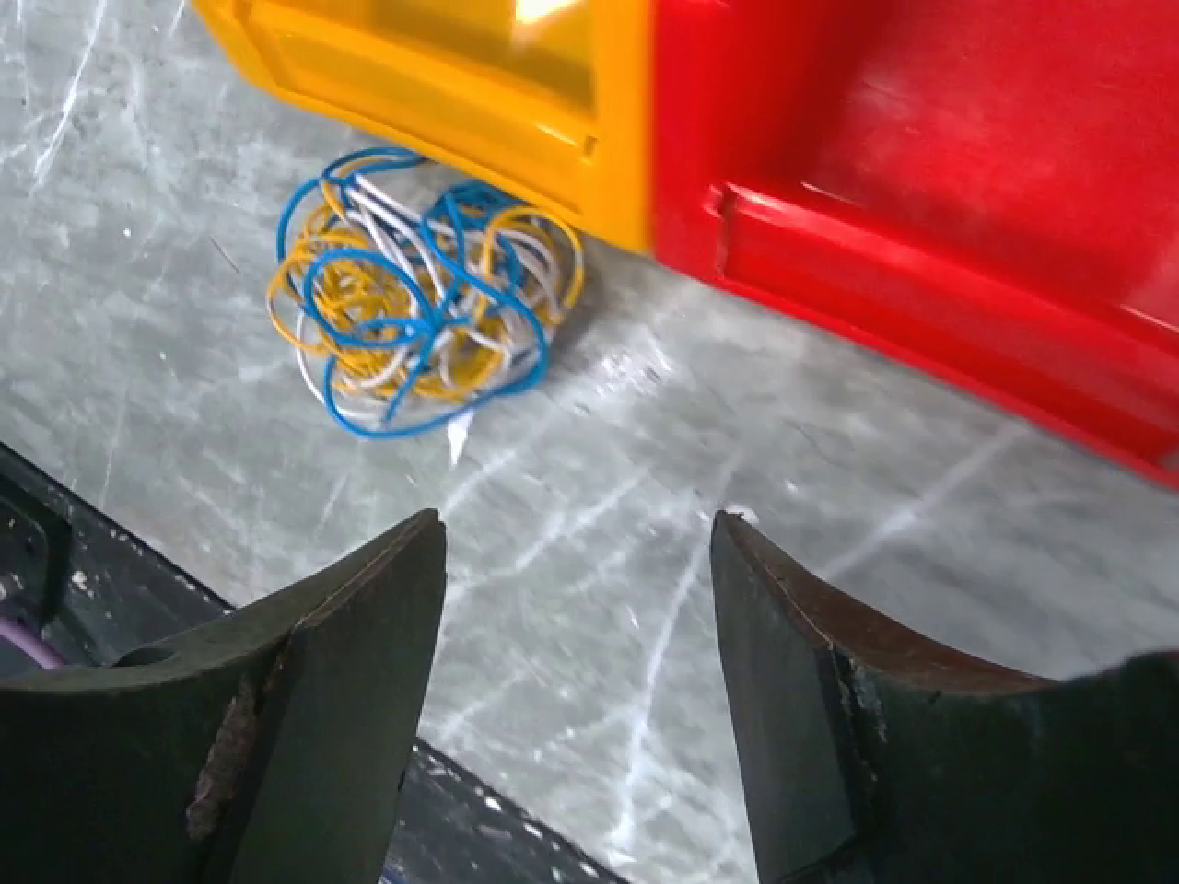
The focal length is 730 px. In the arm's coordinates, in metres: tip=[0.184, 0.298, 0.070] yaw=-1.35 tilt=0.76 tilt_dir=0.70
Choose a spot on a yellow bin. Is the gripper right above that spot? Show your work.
Yellow bin: at (525, 93)
Spot straight below the gripper: (667, 465)
Gap right in the picture ≈ -0.017 m
Gap up in the picture ≈ 0.088 m
Picture right, in the arm's axes = (cos(yaw), sin(yaw)) = (cos(-1.35), sin(-1.35)) = (0.219, -0.976)
Picture up, in the arm's axes = (-sin(yaw), cos(yaw)) = (0.976, 0.219)
Move = gap right * picture right + gap up * picture up = -0.017 * (0.219, -0.976) + 0.088 * (0.976, 0.219) = (0.082, 0.036) m
Goal = tip + move = (0.184, 0.298) + (0.082, 0.036) = (0.266, 0.334) m
Distance to move = sqrt(0.082^2 + 0.036^2) = 0.090 m
Lined up (within 0.02 m)? 0.090 >= 0.02, so no
